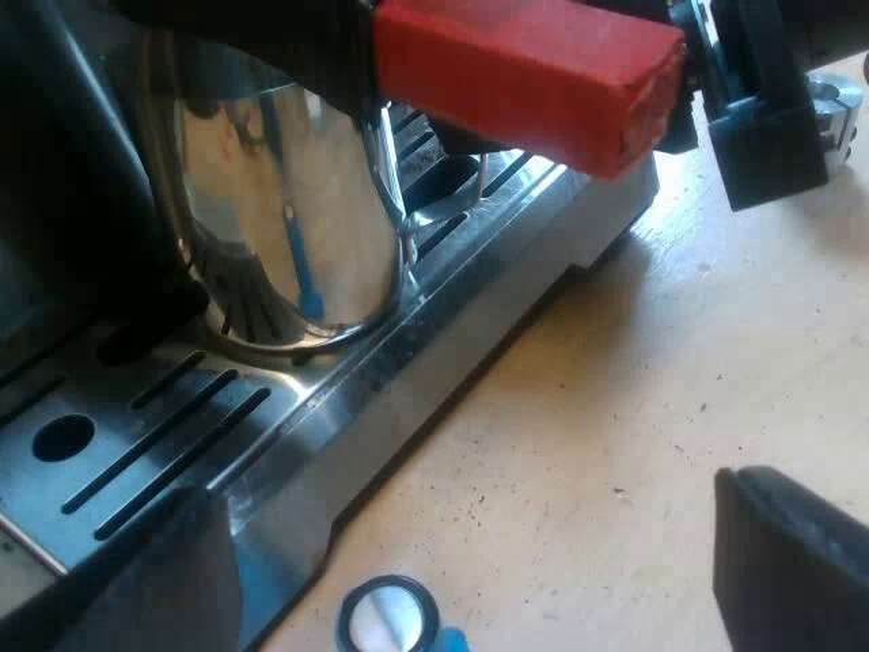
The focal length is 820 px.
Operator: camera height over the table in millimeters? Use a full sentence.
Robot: The camera is 252 millimetres above the table.
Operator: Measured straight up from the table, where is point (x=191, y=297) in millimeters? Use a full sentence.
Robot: Relative to the table, the height of point (x=191, y=297) is 54 millimetres.
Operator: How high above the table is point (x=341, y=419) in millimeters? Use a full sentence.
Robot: Point (x=341, y=419) is 51 millimetres above the table.
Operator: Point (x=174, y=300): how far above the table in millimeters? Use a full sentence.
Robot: Relative to the table, the height of point (x=174, y=300) is 55 millimetres.
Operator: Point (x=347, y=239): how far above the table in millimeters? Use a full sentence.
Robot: Point (x=347, y=239) is 96 millimetres above the table.
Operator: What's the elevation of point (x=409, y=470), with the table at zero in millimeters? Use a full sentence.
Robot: Relative to the table, the height of point (x=409, y=470) is 0 millimetres.
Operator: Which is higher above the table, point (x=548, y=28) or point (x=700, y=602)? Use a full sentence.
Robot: Of point (x=548, y=28) and point (x=700, y=602), point (x=548, y=28) is higher.
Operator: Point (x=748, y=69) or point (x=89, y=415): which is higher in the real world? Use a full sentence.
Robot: The one that's higher is point (x=748, y=69).
